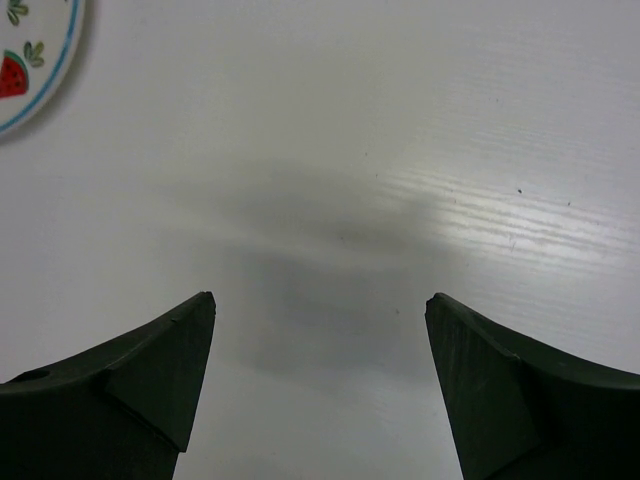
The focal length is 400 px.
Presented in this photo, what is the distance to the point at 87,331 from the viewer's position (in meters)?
0.28

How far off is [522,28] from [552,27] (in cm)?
1.4

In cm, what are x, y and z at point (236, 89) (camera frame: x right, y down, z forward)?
(-5.6, -9.5, 24.0)

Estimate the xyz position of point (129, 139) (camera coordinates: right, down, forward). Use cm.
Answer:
(-13.3, -7.1, 26.2)

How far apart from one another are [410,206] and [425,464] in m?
0.15

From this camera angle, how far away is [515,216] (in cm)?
21.3

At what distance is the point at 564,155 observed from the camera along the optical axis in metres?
0.21

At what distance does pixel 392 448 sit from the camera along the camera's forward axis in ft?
0.78

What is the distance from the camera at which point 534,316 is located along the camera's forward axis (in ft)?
0.70

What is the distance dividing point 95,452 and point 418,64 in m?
0.22

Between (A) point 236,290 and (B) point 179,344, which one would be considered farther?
(A) point 236,290

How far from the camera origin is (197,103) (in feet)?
0.81

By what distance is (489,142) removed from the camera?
0.21 meters

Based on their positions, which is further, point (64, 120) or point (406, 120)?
point (64, 120)

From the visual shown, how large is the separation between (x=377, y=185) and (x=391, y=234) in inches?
1.15

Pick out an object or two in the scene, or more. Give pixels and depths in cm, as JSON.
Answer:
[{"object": "plate", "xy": [25, 60], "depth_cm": 26.7}]

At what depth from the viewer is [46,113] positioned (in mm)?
270

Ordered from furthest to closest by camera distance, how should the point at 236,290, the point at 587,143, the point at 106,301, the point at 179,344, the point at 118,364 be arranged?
1. the point at 106,301
2. the point at 236,290
3. the point at 587,143
4. the point at 179,344
5. the point at 118,364
